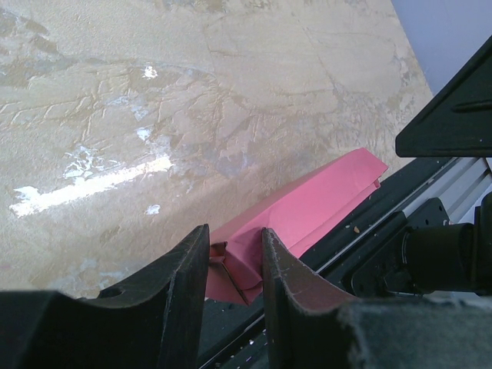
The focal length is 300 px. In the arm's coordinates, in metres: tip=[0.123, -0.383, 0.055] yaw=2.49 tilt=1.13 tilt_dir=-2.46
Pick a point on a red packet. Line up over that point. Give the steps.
Red packet: at (303, 211)
Where the gripper would land: (234, 236)
Gap right in the image ≈ 0.036 m
Gap up in the image ≈ 0.014 m
Image right, in the arm's axes = (cos(yaw), sin(yaw)) = (cos(2.49), sin(2.49)) = (-0.795, 0.606)
Image up, in the arm's axes = (-sin(yaw), cos(yaw)) = (-0.606, -0.795)
Move = gap right · image right + gap up · image up = 0.036 · (-0.795, 0.606) + 0.014 · (-0.606, -0.795) = (-0.037, 0.011) m
Target = tip + move = (0.123, -0.383) + (-0.037, 0.011) = (0.086, -0.372) m
Length of the move = √((-0.037)² + 0.011²) = 0.039 m
Lined up before the move (within 0.02 m)? 0.039 ≥ 0.02, so no
